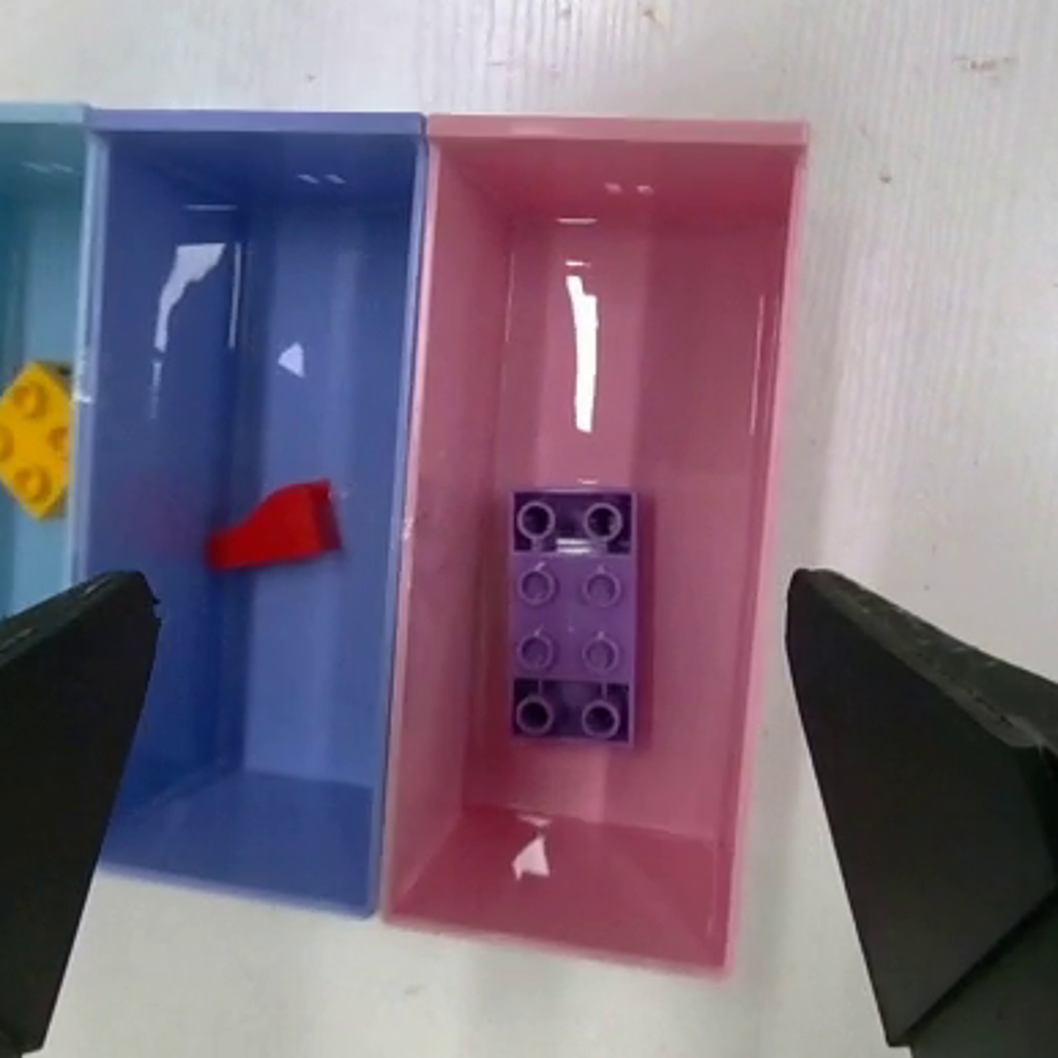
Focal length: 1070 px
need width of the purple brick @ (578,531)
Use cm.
approx. 3.2 centimetres
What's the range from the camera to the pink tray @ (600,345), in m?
approx. 0.276 metres
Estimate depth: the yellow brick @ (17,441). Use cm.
approx. 28.9 centimetres
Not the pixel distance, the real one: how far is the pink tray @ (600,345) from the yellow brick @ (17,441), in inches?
approx. 6.3 inches
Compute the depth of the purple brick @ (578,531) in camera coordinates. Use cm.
approx. 26.1 centimetres
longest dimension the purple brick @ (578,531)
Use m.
approx. 0.062 metres
